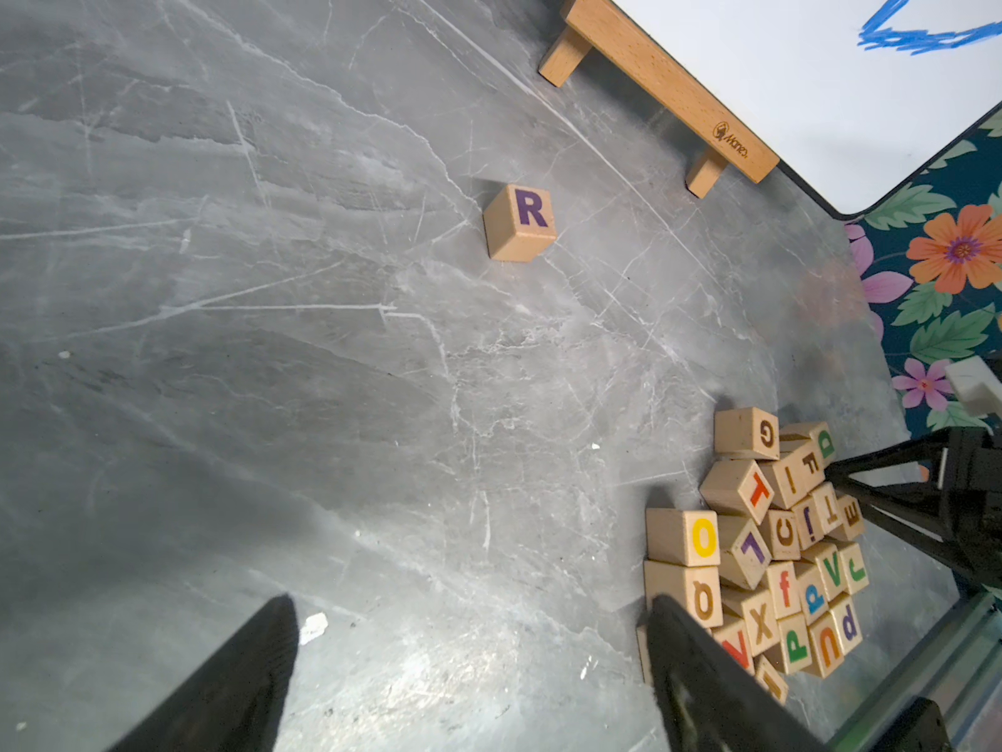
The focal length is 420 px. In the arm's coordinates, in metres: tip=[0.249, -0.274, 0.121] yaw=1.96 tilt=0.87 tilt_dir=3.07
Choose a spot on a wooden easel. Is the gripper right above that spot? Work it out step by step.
Wooden easel: at (601, 27)
Where the gripper would land: (366, 564)
Offset right in the picture ≈ 0.114 m
Offset up in the picture ≈ 0.296 m
Picture right, in the arm's axes = (cos(yaw), sin(yaw)) = (cos(1.96), sin(1.96)) = (-0.379, 0.925)
Picture up, in the arm's axes = (-sin(yaw), cos(yaw)) = (-0.925, -0.379)
Move = offset right × picture right + offset up × picture up = 0.114 × (-0.379, 0.925) + 0.296 × (-0.925, -0.379) = (-0.317, -0.007) m
New position = tip + move = (0.249, -0.274) + (-0.317, -0.007) = (-0.068, -0.281) m
Distance to move = √((-0.317)² + (-0.007)²) = 0.317 m
Lined up (within 0.02 m)? 0.317 ≥ 0.02, so no
